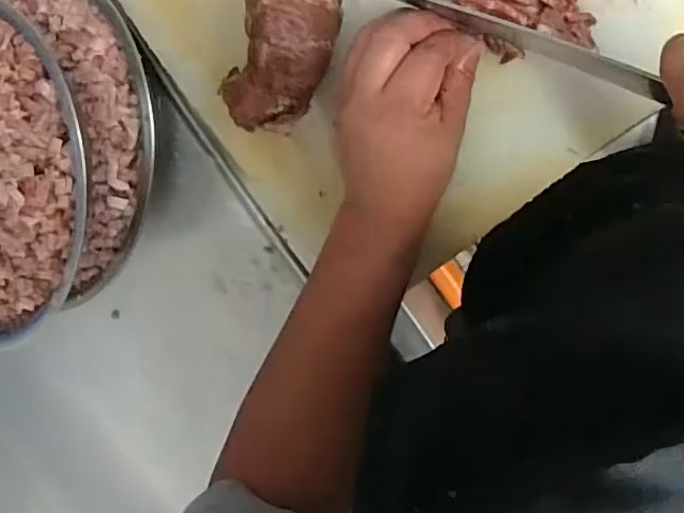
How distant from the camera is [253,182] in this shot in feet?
1.488

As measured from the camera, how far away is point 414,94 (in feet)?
1.110

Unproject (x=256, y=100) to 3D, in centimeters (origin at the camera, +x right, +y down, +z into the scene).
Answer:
(-5.5, -9.4, 39.4)

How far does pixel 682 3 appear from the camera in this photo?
336mm

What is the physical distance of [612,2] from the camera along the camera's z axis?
350mm

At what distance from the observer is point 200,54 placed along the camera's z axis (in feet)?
1.389

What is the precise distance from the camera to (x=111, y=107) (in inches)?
16.21

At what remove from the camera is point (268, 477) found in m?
0.359

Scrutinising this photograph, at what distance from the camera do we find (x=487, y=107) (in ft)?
1.289

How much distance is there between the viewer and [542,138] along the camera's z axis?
0.389 meters

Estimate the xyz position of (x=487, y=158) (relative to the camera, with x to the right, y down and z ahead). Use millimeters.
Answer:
(92, -62, 400)
